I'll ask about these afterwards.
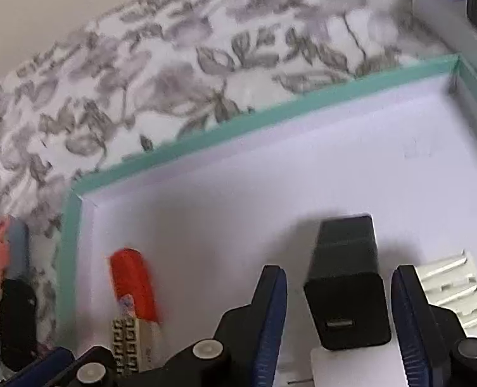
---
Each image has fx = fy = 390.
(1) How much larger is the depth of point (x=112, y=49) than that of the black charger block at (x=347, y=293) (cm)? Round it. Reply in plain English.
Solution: By about 27 centimetres.
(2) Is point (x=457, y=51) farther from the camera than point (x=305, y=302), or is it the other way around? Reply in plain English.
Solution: Point (x=457, y=51).
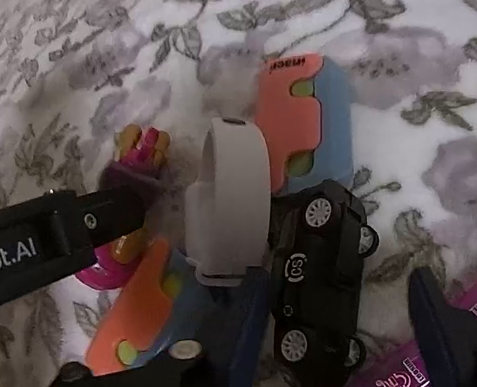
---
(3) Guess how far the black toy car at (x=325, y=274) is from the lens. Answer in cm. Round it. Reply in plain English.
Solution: The black toy car at (x=325, y=274) sits about 12 centimetres away.
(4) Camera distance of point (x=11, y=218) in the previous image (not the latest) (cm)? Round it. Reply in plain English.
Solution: Maybe 32 centimetres.
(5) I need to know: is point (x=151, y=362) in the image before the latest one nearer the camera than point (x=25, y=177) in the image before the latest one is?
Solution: yep
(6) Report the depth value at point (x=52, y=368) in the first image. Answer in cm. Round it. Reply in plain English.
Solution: Looks like 16 centimetres.
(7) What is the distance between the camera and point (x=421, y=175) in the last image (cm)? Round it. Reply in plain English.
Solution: Maybe 14 centimetres.
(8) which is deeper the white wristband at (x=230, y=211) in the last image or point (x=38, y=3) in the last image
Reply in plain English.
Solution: It would be point (x=38, y=3) in the last image.
